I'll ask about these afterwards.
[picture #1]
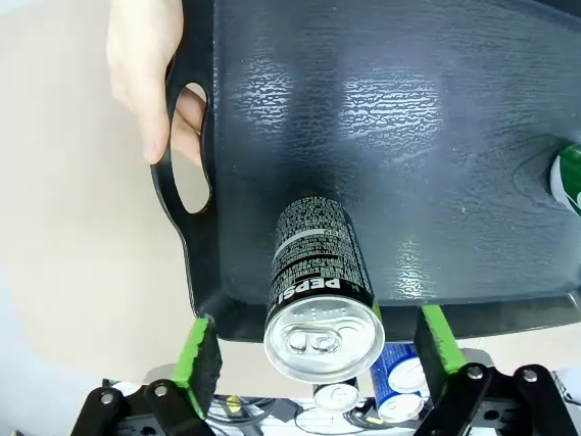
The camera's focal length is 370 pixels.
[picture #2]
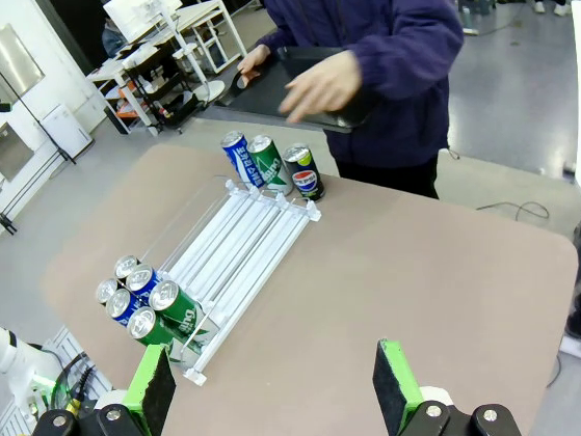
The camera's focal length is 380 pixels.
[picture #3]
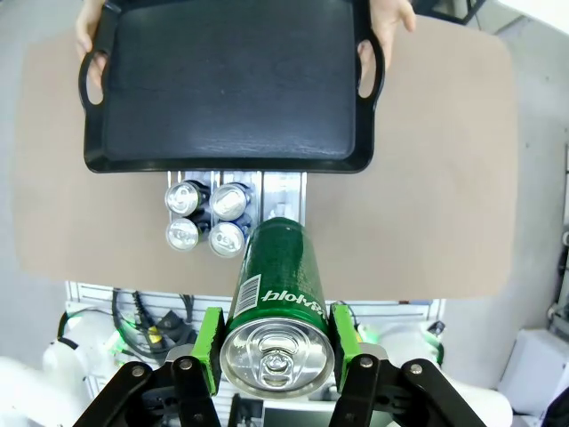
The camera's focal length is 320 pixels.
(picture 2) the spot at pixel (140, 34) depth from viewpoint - 2534 millimetres.
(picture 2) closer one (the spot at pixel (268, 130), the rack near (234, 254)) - The rack near (234, 254).
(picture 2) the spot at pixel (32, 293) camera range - 2362 millimetres.
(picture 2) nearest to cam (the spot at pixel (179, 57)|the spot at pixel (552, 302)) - The spot at pixel (552, 302).
